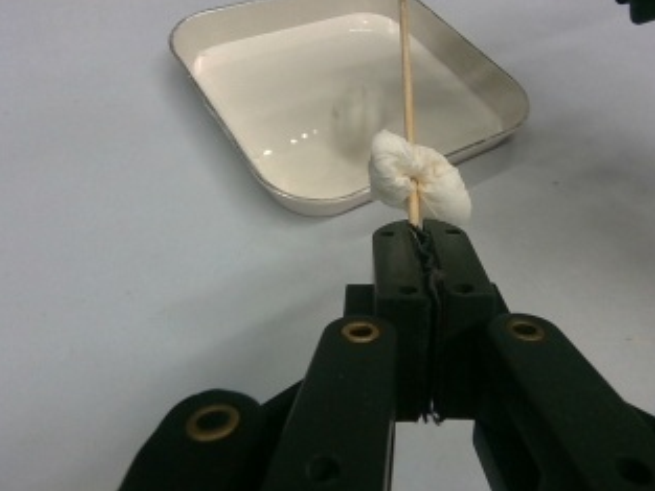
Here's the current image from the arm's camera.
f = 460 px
| pixel x=21, y=243 camera depth (cm) | 19.1 |
| pixel x=57, y=345 vs pixel x=432, y=212 nearer | pixel x=432, y=212 |
| closer to viewer pixel x=88, y=266 vs pixel x=392, y=337 | pixel x=392, y=337 |
| measured depth of pixel x=476, y=289 (cm) | 7.8 |
| pixel x=601, y=17 camera distance (cm) | 31.7 |
| pixel x=21, y=243 to pixel x=57, y=345 straight line (cm) | 5.0 |
| distance from pixel x=601, y=17 to pixel x=392, y=337 (cm) | 36.3 |
